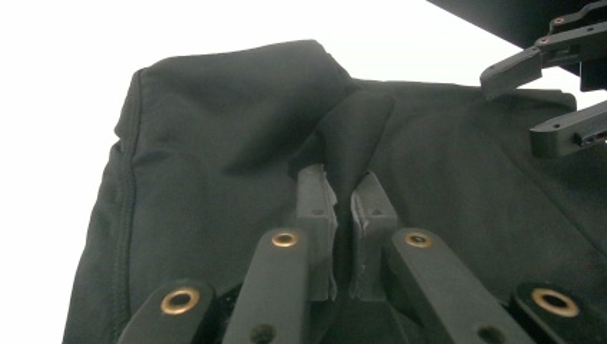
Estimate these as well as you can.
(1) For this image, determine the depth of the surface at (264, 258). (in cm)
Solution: About 6.6 centimetres from the camera.
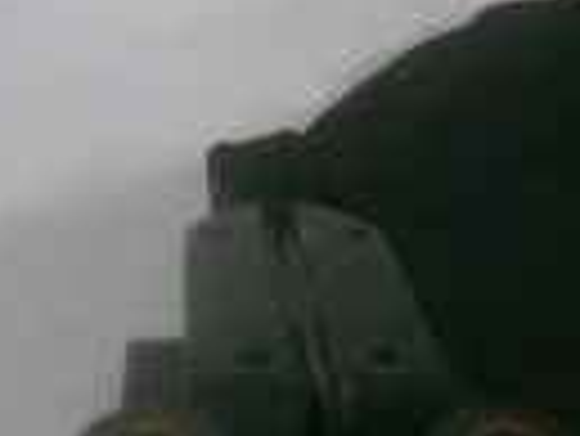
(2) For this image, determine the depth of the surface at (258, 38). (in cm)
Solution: About 22.7 centimetres from the camera.
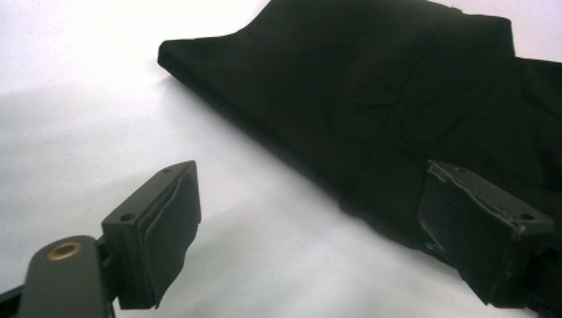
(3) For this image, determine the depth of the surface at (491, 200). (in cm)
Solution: About 6.9 centimetres from the camera.
